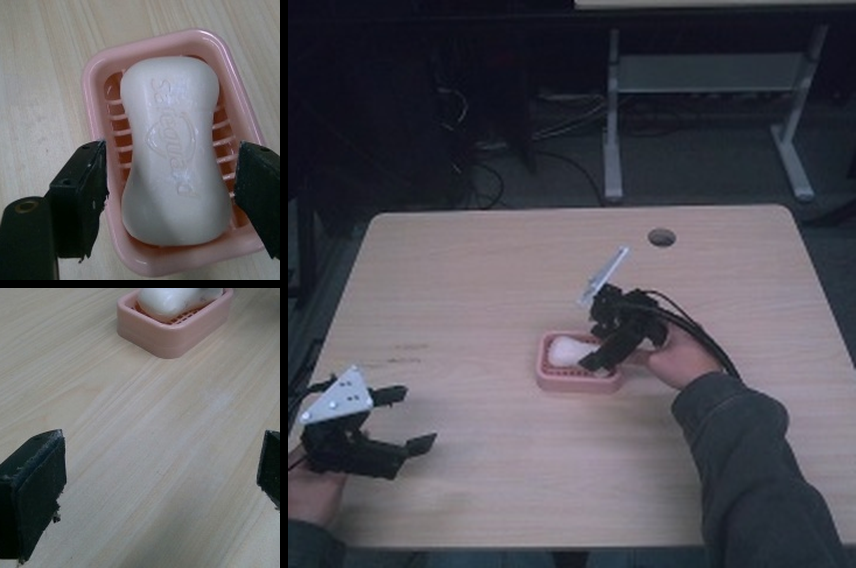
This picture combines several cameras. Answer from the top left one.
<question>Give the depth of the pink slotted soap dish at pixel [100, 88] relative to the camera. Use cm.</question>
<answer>14.1</answer>
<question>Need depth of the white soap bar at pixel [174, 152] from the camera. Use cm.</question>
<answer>11.2</answer>
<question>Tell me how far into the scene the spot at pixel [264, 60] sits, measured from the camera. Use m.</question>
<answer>0.172</answer>
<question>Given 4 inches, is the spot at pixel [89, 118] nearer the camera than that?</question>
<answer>no</answer>
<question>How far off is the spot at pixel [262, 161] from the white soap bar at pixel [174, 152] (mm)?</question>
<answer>40</answer>
